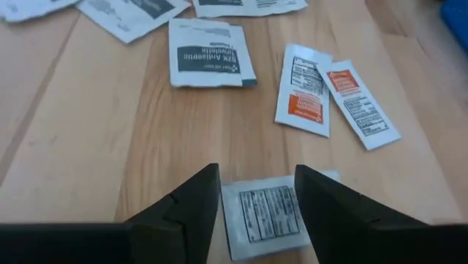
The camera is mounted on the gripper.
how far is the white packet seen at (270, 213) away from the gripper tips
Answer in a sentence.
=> Distance from the claw tips to the white packet seen at (270, 213) is estimated at 0.7 in.
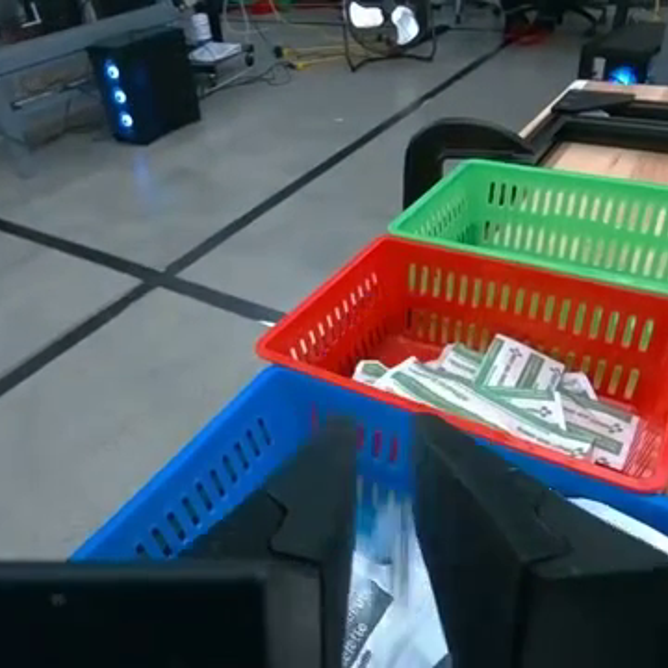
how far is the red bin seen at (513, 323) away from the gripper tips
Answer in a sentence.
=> Distance from the claw tips to the red bin seen at (513, 323) is estimated at 8.0 in.
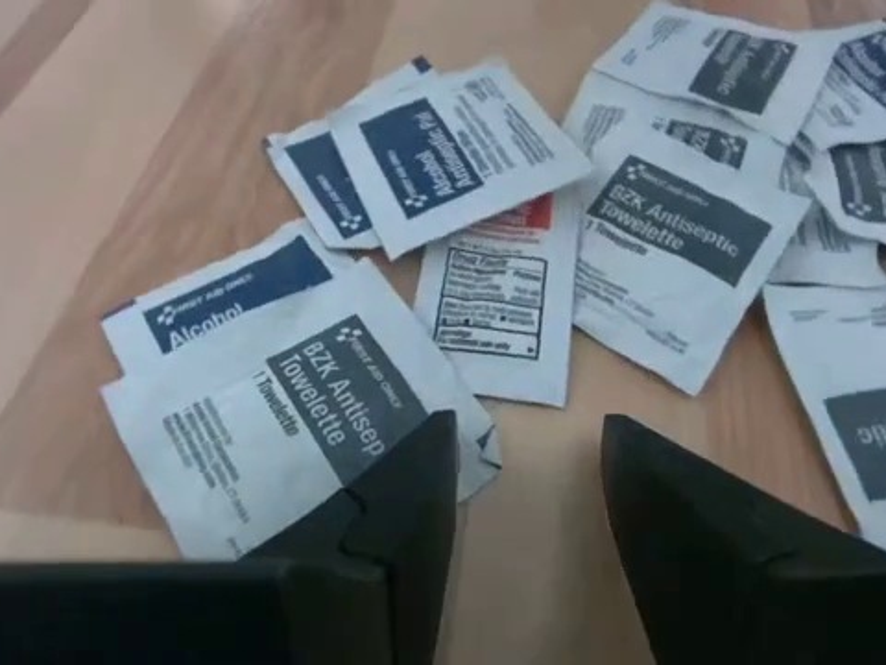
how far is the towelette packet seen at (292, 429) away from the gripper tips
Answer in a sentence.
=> Distance from the claw tips to the towelette packet seen at (292, 429) is estimated at 1.7 in.
